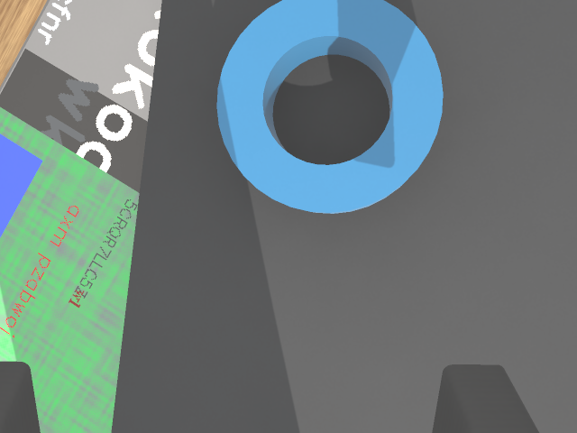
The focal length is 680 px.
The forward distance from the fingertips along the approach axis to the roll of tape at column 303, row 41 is 8.3 centimeters.
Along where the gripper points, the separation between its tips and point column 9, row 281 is 8.7 centimeters.
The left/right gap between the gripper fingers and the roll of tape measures 1.6 centimeters right.
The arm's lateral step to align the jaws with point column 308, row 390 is 1.9 centimeters right.
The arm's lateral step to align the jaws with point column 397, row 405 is 4.3 centimeters right.
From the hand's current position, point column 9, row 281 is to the left.
